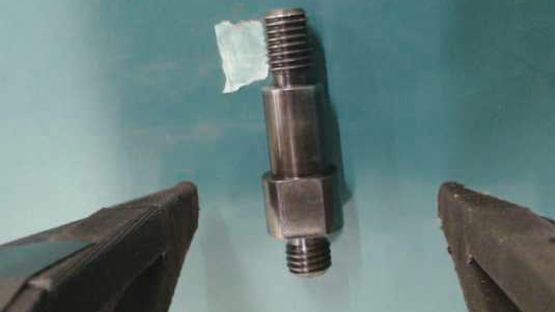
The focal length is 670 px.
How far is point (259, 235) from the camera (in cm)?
18.6
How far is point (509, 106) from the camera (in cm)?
17.8
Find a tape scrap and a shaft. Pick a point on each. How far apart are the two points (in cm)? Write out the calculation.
Tape scrap: pixel (241, 54), depth: about 17.3 cm
Shaft: pixel (296, 142), depth: about 16.6 cm
Offset in the image plane: about 2.7 cm
Depth offset = 17.3 - 16.6 = 0.7 cm
Distance = sqrt(offset in the image plane^2 + depth offset^2) = sqrt(2.7^2 + 0.7^2) = 2.8 cm
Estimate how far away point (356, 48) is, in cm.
17.3
